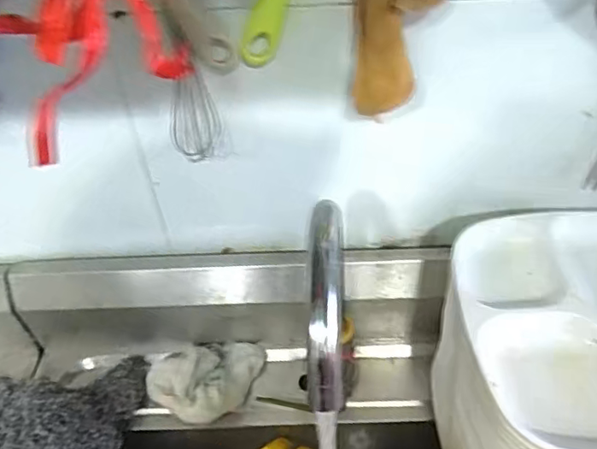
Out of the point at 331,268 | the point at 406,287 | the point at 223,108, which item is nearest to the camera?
the point at 331,268

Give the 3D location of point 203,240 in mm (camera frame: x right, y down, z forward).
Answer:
(-109, 18, 642)

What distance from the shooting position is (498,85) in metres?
0.492

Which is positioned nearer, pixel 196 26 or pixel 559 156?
pixel 196 26

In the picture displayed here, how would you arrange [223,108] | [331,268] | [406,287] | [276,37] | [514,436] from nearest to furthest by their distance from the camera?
[331,268] < [514,436] < [276,37] < [223,108] < [406,287]

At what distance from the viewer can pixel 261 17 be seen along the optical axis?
0.433m

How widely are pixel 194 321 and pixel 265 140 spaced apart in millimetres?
274

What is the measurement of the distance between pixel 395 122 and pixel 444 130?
51 millimetres

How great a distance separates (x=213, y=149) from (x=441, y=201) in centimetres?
25.3

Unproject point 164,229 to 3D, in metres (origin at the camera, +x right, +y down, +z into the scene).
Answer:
(-0.150, 0.005, 0.626)

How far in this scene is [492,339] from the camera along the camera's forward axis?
1.459 feet

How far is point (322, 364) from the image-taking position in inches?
14.16

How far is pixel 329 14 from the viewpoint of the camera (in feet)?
1.458

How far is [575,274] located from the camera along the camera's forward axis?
19.33 inches

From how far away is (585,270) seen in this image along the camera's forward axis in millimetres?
494

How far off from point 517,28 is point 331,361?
1.038 ft

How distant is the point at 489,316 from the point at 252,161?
0.890 feet

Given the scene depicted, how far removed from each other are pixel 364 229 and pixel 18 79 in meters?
0.375

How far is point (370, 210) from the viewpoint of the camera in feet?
1.977

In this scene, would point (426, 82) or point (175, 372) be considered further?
point (175, 372)

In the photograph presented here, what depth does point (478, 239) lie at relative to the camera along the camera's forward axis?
513 millimetres

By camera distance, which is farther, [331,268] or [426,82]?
[426,82]

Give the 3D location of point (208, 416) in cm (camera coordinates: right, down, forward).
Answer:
(-9.9, 21.1, 62.8)
